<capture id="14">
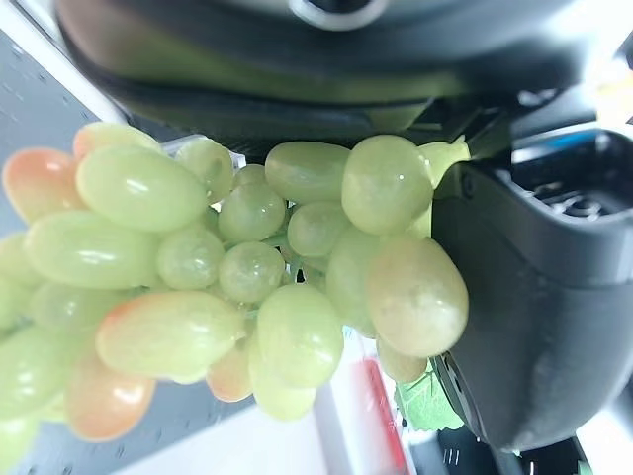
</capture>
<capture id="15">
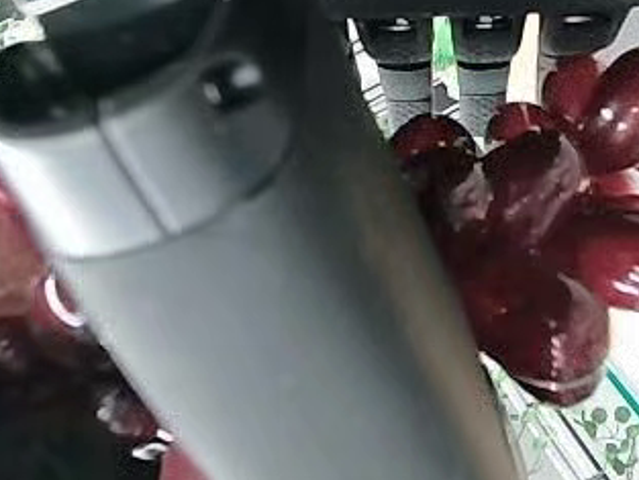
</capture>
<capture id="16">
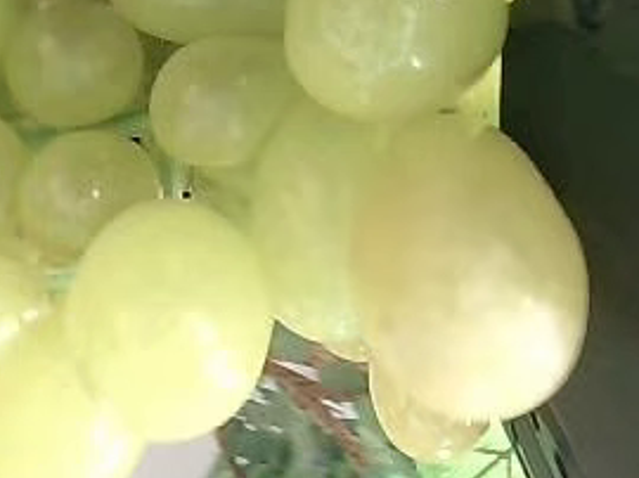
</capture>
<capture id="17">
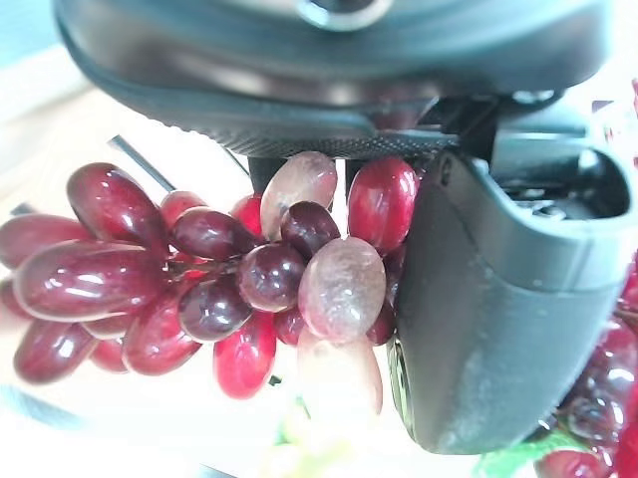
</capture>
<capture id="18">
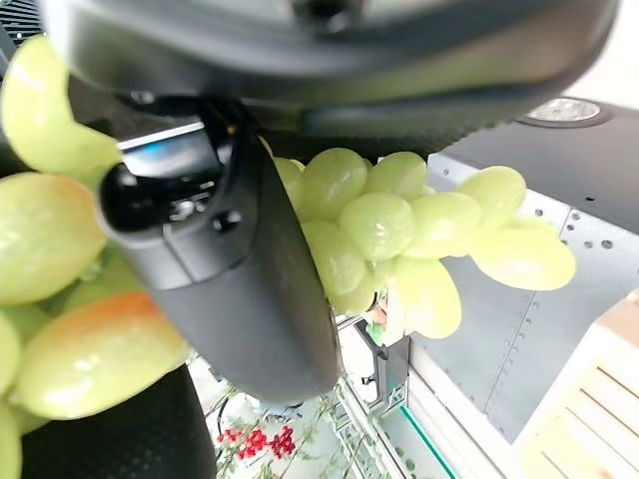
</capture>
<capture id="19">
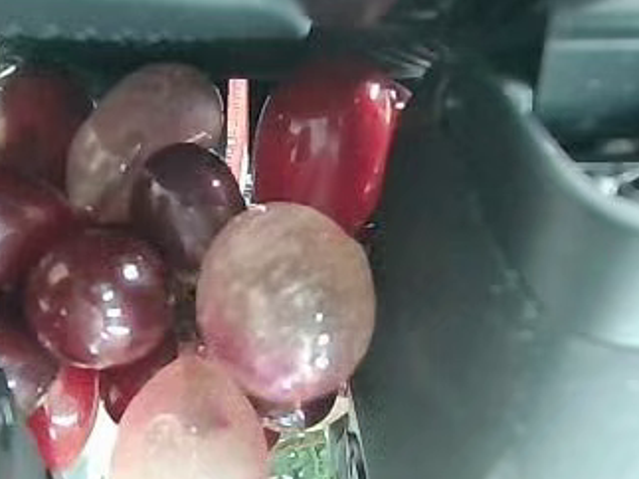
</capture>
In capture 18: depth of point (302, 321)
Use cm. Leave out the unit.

7.3

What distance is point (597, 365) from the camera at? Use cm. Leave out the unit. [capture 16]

7.3

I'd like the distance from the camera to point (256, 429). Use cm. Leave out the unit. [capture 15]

6.6

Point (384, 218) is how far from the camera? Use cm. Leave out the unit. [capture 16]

6.9

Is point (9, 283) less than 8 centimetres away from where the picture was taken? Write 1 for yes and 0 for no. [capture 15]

0

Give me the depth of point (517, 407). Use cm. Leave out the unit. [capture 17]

6.2

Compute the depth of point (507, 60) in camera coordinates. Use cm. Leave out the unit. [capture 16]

7.0

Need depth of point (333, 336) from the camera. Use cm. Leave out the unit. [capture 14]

7.5

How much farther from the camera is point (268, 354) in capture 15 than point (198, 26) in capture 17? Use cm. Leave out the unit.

2.4

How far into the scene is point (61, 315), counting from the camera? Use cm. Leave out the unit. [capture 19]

7.0

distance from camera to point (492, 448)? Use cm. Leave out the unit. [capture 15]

8.2

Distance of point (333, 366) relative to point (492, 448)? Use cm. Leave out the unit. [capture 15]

3.1

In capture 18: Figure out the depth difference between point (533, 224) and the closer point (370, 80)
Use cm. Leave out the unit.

6.5

